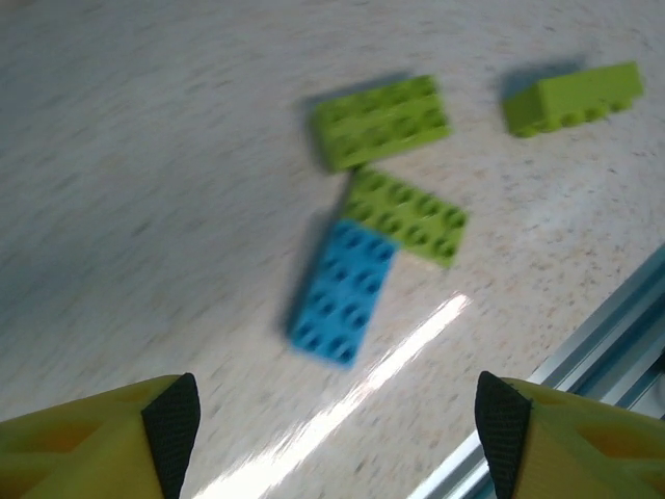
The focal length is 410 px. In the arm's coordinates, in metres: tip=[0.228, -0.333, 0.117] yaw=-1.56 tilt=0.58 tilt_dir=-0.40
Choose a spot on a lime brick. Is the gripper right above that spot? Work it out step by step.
Lime brick: pixel (407, 217)
Where the gripper would land: (287, 337)
Error right in the picture ≈ 0.061 m
Error up in the picture ≈ 0.056 m
Picture right, in the arm's axes = (cos(yaw), sin(yaw)) = (cos(-1.56), sin(-1.56)) = (0.011, -1.000)
Picture up, in the arm's axes = (-sin(yaw), cos(yaw)) = (1.000, 0.011)
Move = error right × picture right + error up × picture up = 0.061 × (0.011, -1.000) + 0.056 × (1.000, 0.011) = (0.057, -0.060) m
Goal = tip + move = (0.228, -0.333) + (0.057, -0.060) = (0.285, -0.393) m
Length of the move = √(0.057² + (-0.060)²) = 0.083 m
Lined up (within 0.02 m)? 0.083 ≥ 0.02, so no
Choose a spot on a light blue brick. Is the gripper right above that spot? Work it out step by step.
Light blue brick: pixel (345, 290)
Where the gripper would land: (287, 337)
Error right in the picture ≈ 0.026 m
Error up in the picture ≈ 0.021 m
Picture right, in the arm's axes = (cos(yaw), sin(yaw)) = (cos(-1.56), sin(-1.56)) = (0.011, -1.000)
Picture up, in the arm's axes = (-sin(yaw), cos(yaw)) = (1.000, 0.011)
Move = error right × picture right + error up × picture up = 0.026 × (0.011, -1.000) + 0.021 × (1.000, 0.011) = (0.021, -0.026) m
Goal = tip + move = (0.228, -0.333) + (0.021, -0.026) = (0.249, -0.359) m
Length of the move = √(0.021² + (-0.026)²) = 0.033 m
Lined up (within 0.02 m)? 0.033 ≥ 0.02, so no
